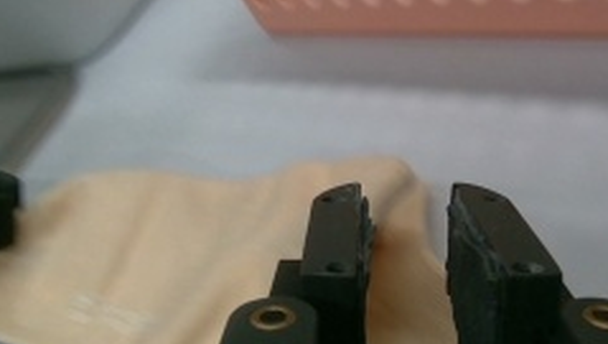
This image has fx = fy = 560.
the spot at (433,29) compared to the spot at (54,179), nearer ... spot at (433,29)
the spot at (194,240) vs the spot at (586,161) nearer camera ... spot at (586,161)
the spot at (54,286) z distance from camera (metres) ... 0.209
nearer the camera, the spot at (410,220) or the spot at (176,205) ... spot at (410,220)
3D distance between the spot at (54,179) and the spot at (176,205) (metres) ... 0.100
